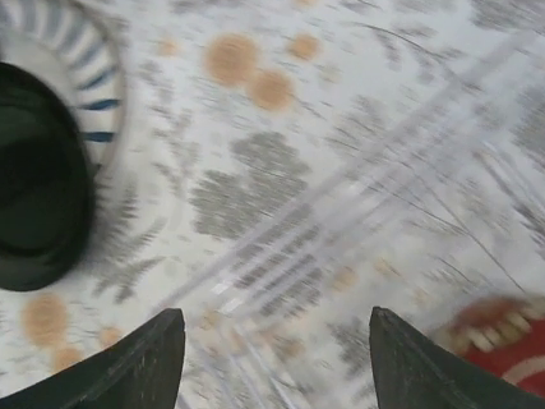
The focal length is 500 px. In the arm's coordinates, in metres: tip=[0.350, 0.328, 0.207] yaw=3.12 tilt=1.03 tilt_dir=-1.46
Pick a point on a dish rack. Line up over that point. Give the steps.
Dish rack: at (469, 203)
Where the gripper would land: (341, 325)
Error right in the image ≈ 0.084 m
Error up in the image ≈ 0.078 m
Image right, in the arm's axes = (cos(yaw), sin(yaw)) = (cos(3.12), sin(3.12)) = (-1.000, 0.022)
Image up, in the arm's axes = (-sin(yaw), cos(yaw)) = (-0.022, -1.000)
Move = error right × image right + error up × image up = 0.084 × (-1.000, 0.022) + 0.078 × (-0.022, -1.000) = (-0.086, -0.076) m
Goal = tip + move = (0.350, 0.328) + (-0.086, -0.076) = (0.264, 0.252) m
Length of the move = √((-0.086)² + (-0.076)²) = 0.115 m
Lined up to begin with (within 0.02 m)? 0.115 ≥ 0.02, so no
